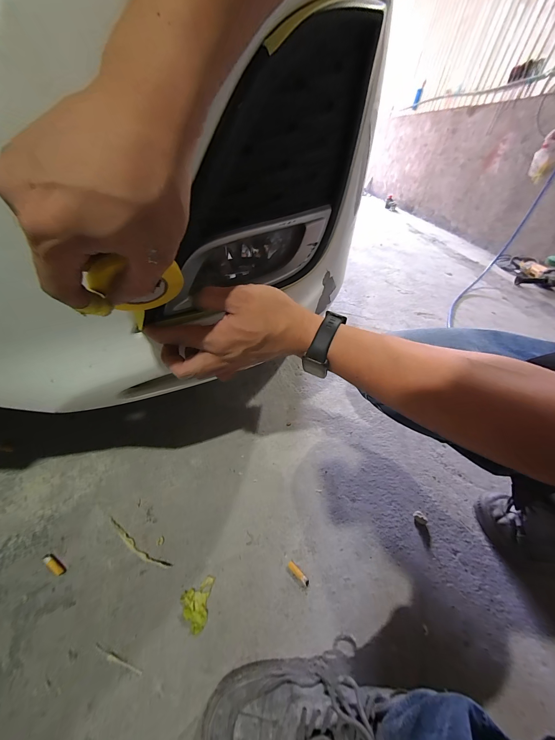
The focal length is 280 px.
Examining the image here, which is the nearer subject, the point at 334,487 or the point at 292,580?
the point at 292,580

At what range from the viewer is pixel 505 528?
442 millimetres

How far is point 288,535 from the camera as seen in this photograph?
44.1 cm

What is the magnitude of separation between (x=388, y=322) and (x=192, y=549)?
3.103 ft

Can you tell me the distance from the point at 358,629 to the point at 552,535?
302mm

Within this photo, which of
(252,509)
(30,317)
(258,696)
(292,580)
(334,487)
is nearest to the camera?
(30,317)

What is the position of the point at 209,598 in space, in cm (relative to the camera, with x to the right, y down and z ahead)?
(-9.2, 30.8, 37.2)

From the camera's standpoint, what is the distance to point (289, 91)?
24.3 cm

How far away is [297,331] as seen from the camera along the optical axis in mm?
252

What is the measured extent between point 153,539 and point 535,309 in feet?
5.748

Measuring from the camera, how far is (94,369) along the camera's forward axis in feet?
0.915

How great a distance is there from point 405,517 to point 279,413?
310mm

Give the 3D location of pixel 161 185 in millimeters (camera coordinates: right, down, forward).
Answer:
(-64, -101, 151)

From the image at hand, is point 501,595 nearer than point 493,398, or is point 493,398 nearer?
point 493,398

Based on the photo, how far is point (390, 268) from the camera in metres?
1.553

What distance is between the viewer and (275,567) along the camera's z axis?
0.404 m

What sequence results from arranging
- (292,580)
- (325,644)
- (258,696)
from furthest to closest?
(292,580) > (325,644) > (258,696)

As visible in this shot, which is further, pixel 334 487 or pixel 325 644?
pixel 334 487

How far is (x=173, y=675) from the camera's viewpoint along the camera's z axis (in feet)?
1.037

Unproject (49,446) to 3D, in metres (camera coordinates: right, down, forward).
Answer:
(-0.409, 0.136, 0.494)

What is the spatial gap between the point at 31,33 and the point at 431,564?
663mm

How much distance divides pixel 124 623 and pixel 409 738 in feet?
1.074

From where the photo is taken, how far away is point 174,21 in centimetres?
13.0
